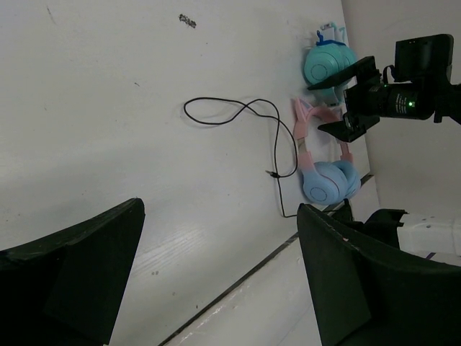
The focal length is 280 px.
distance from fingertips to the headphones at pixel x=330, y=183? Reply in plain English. The gap is 414 millimeters.
